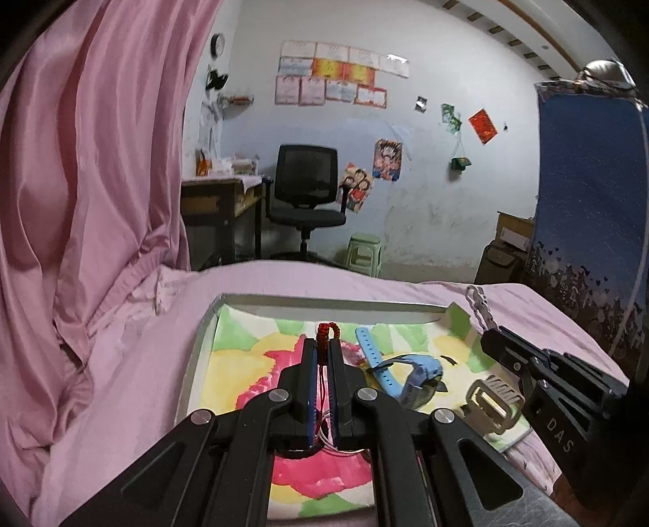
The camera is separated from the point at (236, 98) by 1478mm.
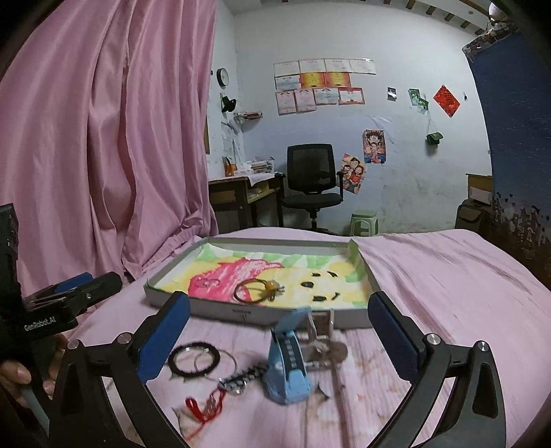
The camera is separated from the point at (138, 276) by 572mm.
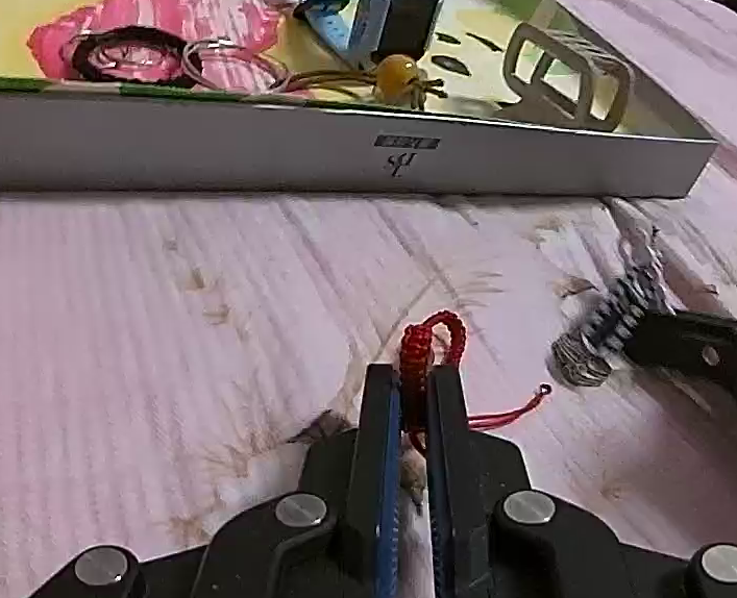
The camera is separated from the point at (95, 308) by 141mm.
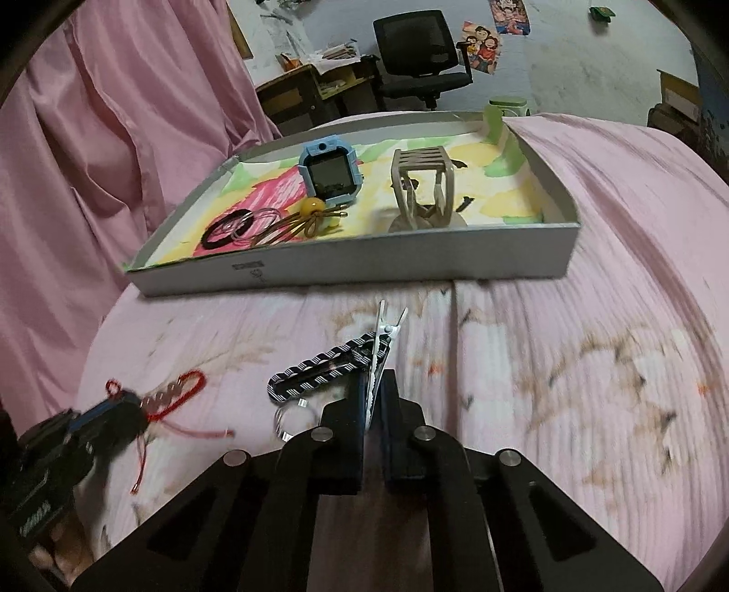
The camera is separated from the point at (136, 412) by 102mm.
